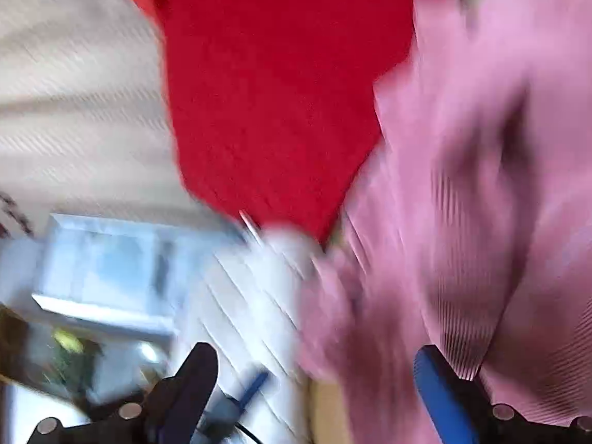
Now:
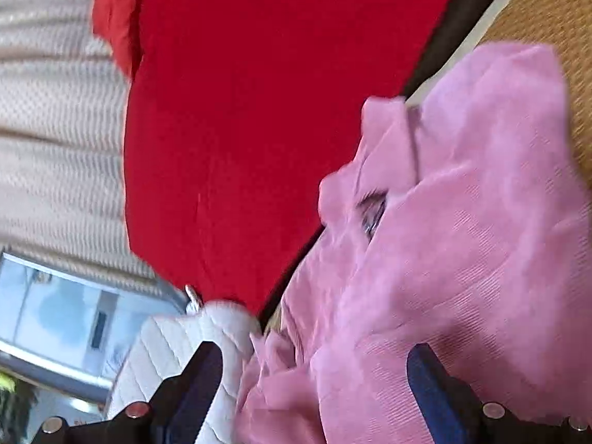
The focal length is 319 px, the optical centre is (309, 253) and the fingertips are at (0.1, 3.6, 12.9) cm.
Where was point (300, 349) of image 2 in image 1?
[367, 270]
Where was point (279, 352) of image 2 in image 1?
[342, 277]
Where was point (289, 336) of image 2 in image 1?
[355, 256]
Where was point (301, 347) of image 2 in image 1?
[368, 268]
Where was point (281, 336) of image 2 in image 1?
[345, 257]
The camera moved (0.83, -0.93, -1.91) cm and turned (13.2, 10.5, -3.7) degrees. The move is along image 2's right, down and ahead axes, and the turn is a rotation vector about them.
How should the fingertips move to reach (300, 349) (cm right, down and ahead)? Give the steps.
Same point in image 1: (367, 270)
Lens distortion: small
Without the rotation = (367, 270) rotated by (-13.2, -10.5, 3.7) degrees = (305, 347)
Disparity in x = 305 - 300 = 5 px, too small to triangulate
Estimated depth ~ 32.5 cm
Right of the camera ~ -1.0 cm
Down from the camera ~ 10.0 cm
From the fingertips = (right, down, depth) - fingertips = (-1.0, 10.0, 32.5) - (0.1, 3.6, 12.9) = (-1.1, 6.4, 19.6) cm
Between the fingers? no
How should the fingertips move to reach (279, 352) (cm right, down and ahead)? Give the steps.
Same point in image 1: (342, 277)
Lens distortion: small
Without the rotation = (342, 277) rotated by (-13.2, -10.5, 3.7) degrees = (279, 354)
Disparity in y = 354 - 352 = 2 px, too small to triangulate
Estimated depth ~ 34.1 cm
Right of the camera ~ -3.3 cm
Down from the camera ~ 11.0 cm
From the fingertips = (right, down, depth) - fingertips = (-3.3, 11.0, 34.1) - (0.1, 3.6, 12.9) = (-3.4, 7.4, 21.2) cm
Between the fingers? no
